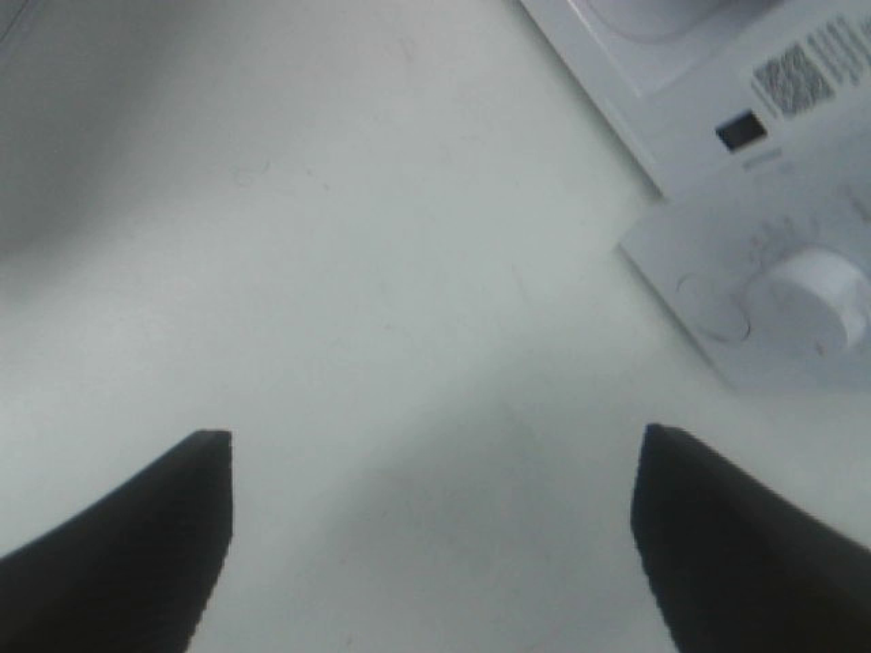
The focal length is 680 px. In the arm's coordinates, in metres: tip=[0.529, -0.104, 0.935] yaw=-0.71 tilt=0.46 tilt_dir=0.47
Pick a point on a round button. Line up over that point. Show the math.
Round button: pixel (809, 302)
Spot straight below the gripper: (346, 396)
Error right in the image ≈ 0.148 m
Error up in the image ≈ 0.038 m
Image right, in the arm's axes = (cos(yaw), sin(yaw)) = (cos(-0.71), sin(-0.71)) = (0.758, -0.652)
Image up, in the arm's axes = (-sin(yaw), cos(yaw)) = (0.652, 0.758)
Move = error right × image right + error up × image up = 0.148 × (0.758, -0.652) + 0.038 × (0.652, 0.758) = (0.137, -0.068) m
New position = tip + move = (0.529, -0.104) + (0.137, -0.068) = (0.666, -0.172) m
Distance to move = √(0.137² + (-0.068)²) = 0.153 m
Lined up to begin with (within 0.02 m)? 0.153 ≥ 0.02, so no
